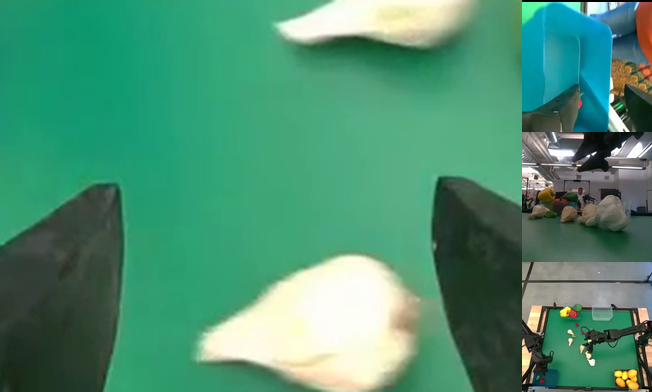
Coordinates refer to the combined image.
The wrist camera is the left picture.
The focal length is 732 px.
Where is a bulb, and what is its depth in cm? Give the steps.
Pixel: (328, 325)
Edge pixels: (297, 384), (330, 259)
Span in pixels = sqrt((330 - 297)^2 + (384 - 259)^2) = 129 px
True span ≈ 3.8 cm
Depth = focal length * true span / span in pixels = 732 * 3.8 / 129 = 21.6 cm
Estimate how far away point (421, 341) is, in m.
0.235
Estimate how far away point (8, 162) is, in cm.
31.5
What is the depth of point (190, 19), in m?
0.322
